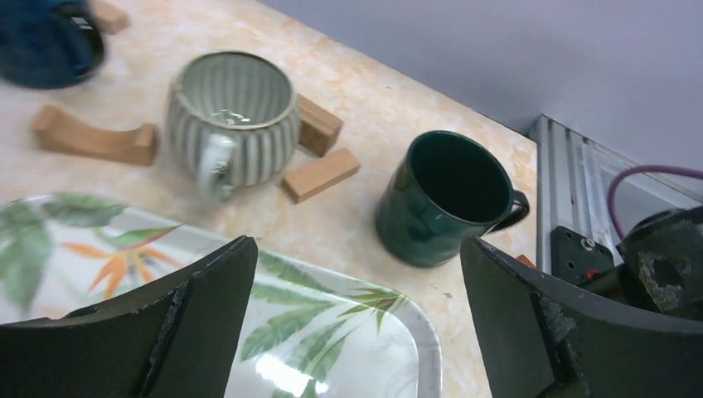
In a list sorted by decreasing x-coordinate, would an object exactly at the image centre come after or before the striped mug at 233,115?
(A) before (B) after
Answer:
A
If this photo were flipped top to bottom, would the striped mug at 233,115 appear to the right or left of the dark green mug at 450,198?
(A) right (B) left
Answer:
B
